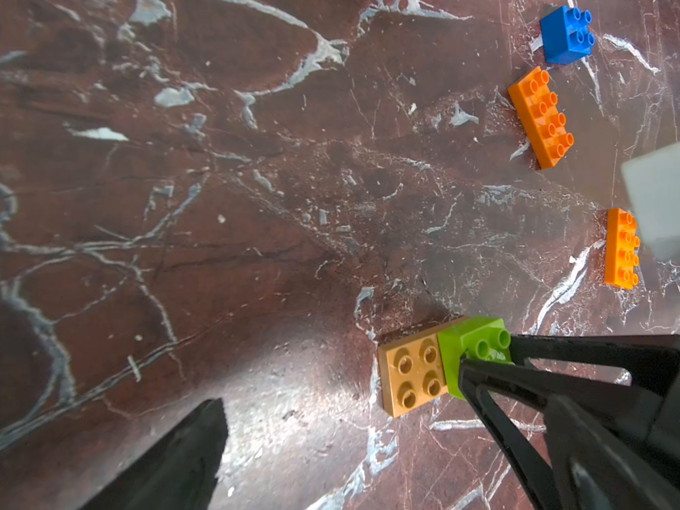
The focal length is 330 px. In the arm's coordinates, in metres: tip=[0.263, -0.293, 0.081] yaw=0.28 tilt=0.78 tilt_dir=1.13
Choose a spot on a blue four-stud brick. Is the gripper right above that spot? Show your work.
Blue four-stud brick: at (566, 35)
Going straight down, the gripper lands at: (303, 354)
Offset right in the picture ~ 0.191 m
Offset up in the picture ~ 0.196 m
Picture right, in the arm's axes = (cos(yaw), sin(yaw)) = (cos(0.28), sin(0.28)) = (0.961, 0.276)
Picture up, in the arm's axes = (-sin(yaw), cos(yaw)) = (-0.276, 0.961)
Move = offset right * picture right + offset up * picture up = 0.191 * (0.961, 0.276) + 0.196 * (-0.276, 0.961) = (0.129, 0.241) m
New position = tip + move = (0.263, -0.293) + (0.129, 0.241) = (0.392, -0.052) m
Length of the move = sqrt(0.129**2 + 0.241**2) = 0.273 m
Lined up (within 0.02 m)? 0.273 >= 0.02, so no
